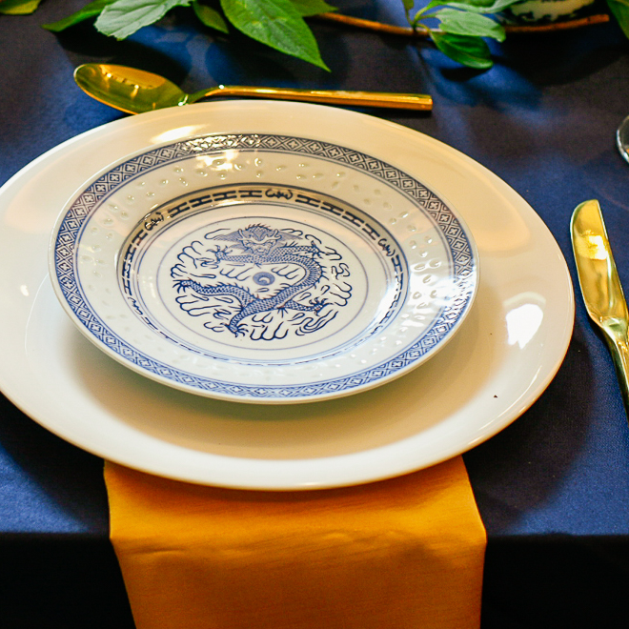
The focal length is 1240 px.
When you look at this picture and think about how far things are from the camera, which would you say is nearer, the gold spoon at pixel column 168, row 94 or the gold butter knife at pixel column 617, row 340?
gold butter knife
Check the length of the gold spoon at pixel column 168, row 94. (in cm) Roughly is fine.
21
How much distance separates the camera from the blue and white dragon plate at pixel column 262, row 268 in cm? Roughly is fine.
59
